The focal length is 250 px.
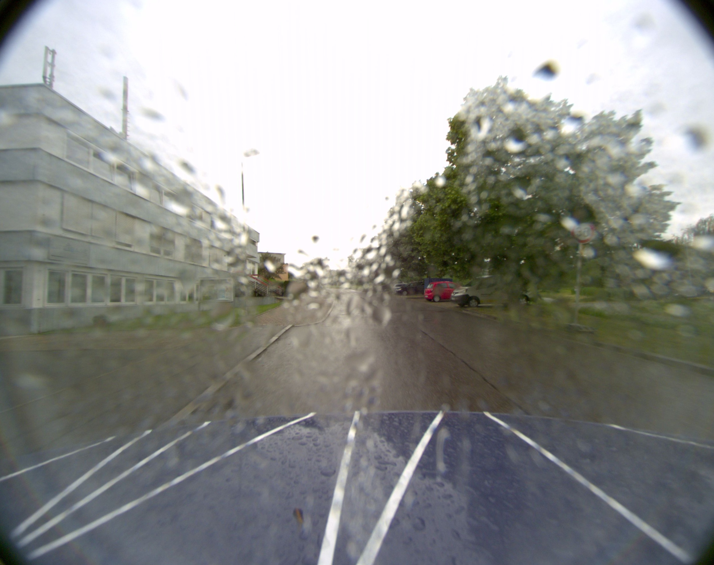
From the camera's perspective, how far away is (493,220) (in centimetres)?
876

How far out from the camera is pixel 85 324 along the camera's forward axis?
1167 cm

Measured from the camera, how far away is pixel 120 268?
43.8 ft

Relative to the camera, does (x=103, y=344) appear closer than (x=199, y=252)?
Yes

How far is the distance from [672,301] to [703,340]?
33.5m

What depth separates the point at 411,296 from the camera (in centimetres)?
2598

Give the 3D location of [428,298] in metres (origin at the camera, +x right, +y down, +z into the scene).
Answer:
(5.32, 1.03, 18.96)

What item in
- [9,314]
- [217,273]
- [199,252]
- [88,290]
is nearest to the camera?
[9,314]

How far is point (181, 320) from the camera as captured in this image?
41.6ft

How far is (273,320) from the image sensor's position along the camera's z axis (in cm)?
1150

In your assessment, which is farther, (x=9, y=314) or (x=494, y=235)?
(x=9, y=314)

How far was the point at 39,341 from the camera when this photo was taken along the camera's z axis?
8807 millimetres

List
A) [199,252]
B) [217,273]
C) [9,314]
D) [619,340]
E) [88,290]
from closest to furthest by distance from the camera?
[619,340]
[9,314]
[88,290]
[199,252]
[217,273]

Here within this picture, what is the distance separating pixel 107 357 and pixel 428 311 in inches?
505

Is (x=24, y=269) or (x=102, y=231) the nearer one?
(x=24, y=269)

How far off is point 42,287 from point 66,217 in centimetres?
314

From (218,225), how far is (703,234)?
67.8m

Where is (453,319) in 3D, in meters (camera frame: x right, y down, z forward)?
(4.18, 1.49, 11.05)

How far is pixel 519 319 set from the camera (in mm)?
10199

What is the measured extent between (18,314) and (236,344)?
10123mm

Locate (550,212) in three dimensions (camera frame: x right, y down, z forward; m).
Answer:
(6.39, -2.40, 8.33)

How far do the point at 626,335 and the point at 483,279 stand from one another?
7601 millimetres

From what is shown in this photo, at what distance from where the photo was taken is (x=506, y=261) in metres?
11.7
